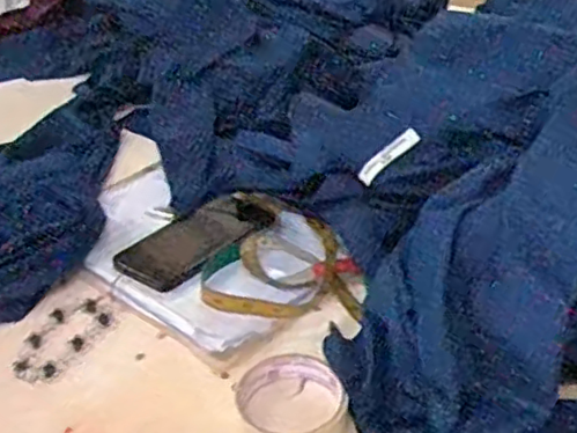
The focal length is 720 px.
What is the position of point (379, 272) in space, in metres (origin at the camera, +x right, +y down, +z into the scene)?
(0.079, 0.049, 0.632)

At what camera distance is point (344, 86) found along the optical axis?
0.85 metres

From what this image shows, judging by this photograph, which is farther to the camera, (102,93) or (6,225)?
(102,93)

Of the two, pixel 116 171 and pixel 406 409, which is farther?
pixel 116 171

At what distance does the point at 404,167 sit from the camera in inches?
26.35

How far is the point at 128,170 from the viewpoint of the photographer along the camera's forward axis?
888mm

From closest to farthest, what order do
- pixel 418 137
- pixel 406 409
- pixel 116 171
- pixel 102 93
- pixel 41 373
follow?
pixel 406 409, pixel 41 373, pixel 418 137, pixel 116 171, pixel 102 93

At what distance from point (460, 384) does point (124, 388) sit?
264 millimetres

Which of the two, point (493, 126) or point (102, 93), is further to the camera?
point (102, 93)

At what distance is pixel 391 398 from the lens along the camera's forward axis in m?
0.54

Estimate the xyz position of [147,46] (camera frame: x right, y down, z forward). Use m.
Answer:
(-0.202, -0.242, 1.029)

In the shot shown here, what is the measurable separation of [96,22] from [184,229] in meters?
0.57

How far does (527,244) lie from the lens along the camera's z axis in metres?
0.56

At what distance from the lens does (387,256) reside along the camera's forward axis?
2.088 ft

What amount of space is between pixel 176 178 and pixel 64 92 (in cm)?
33.5

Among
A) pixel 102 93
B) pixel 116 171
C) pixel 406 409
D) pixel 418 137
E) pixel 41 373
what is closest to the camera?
pixel 406 409

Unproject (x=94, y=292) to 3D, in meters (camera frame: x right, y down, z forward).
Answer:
(-0.182, 0.071, 0.673)

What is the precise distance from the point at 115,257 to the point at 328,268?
0.21 m

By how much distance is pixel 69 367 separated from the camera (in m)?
0.60

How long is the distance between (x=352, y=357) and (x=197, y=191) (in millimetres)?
295

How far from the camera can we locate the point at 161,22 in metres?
1.05

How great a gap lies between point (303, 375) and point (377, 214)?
17.9cm

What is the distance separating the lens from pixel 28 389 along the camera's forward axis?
0.58 m
